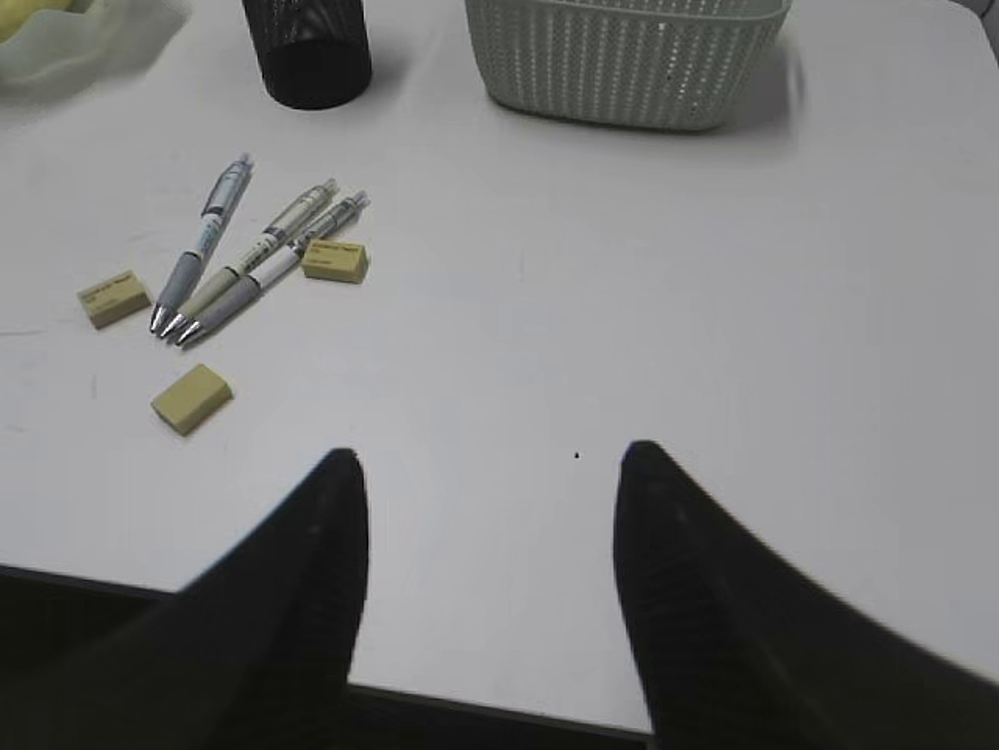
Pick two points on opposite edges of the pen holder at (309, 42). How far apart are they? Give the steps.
Real size ≈ 7.2 cm
Edges: (256, 54), (369, 54)
Size in the image = 369 − 256 = 113 px
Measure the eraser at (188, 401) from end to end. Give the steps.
Real size ≈ 3.1 cm
Edges: (166, 421), (218, 377)
Size in the image = √((218 − 166)² + (421 − 377)²) = 68 px
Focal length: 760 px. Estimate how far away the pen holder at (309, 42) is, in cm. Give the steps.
Distance from the camera = focal length × real size ÷ size in the image = 760 × 7.2 ÷ 113 = 48.4 cm
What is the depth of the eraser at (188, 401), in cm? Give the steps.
Distance from the camera = focal length × real size ÷ size in the image = 760 × 3.1 ÷ 68 = 34.6 cm
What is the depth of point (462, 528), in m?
0.34
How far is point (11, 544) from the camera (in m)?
0.34
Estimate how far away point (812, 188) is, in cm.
47.7
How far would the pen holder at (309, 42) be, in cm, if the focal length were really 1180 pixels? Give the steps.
Distance from the camera = focal length × real size ÷ size in the image = 1180 × 7.2 ÷ 113 = 75.2 cm
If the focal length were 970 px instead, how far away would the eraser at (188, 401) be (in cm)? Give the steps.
Distance from the camera = focal length × real size ÷ size in the image = 970 × 3.1 ÷ 68 = 44.2 cm
